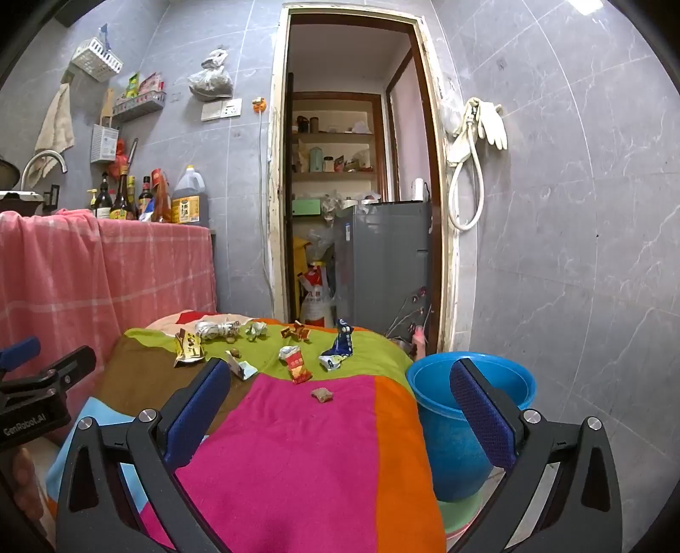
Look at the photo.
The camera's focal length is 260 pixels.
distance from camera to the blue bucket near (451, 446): 350 millimetres
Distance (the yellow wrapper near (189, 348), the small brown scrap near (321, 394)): 224 millimetres
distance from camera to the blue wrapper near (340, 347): 476 millimetres
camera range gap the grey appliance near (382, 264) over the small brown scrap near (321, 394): 1064 millimetres
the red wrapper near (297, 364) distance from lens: 359 millimetres
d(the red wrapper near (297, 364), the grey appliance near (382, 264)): 1073 millimetres
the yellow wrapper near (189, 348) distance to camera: 358 millimetres
